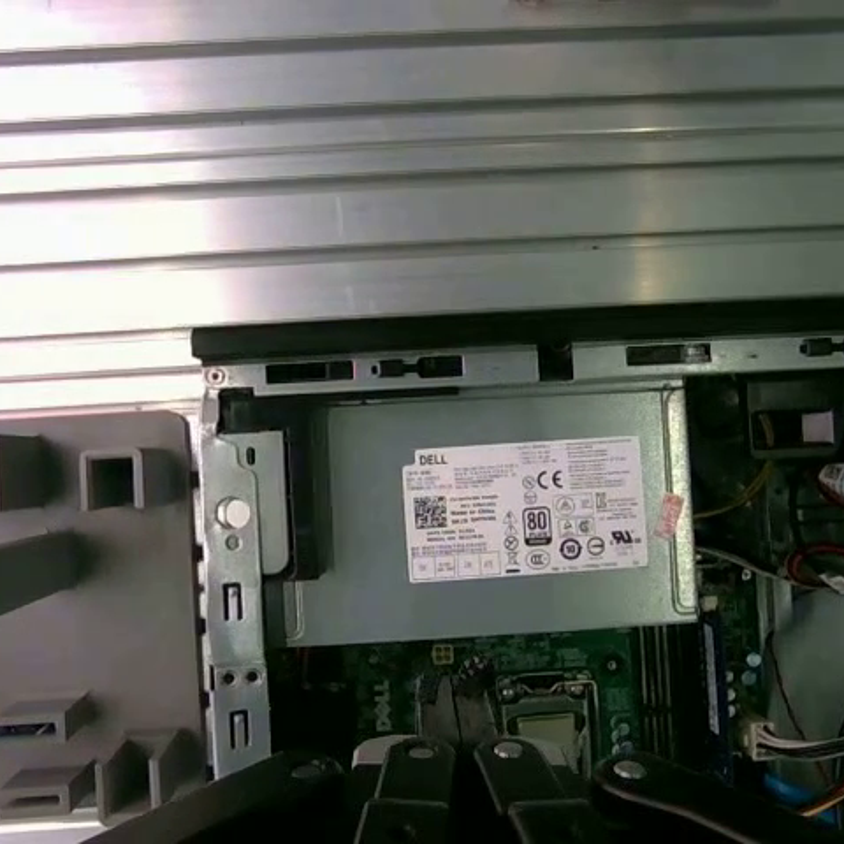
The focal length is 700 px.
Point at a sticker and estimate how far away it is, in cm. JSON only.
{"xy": [517, 509], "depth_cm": 22.4}
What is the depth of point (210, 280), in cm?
38.1
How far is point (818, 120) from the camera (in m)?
0.391
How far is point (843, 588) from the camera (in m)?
0.302
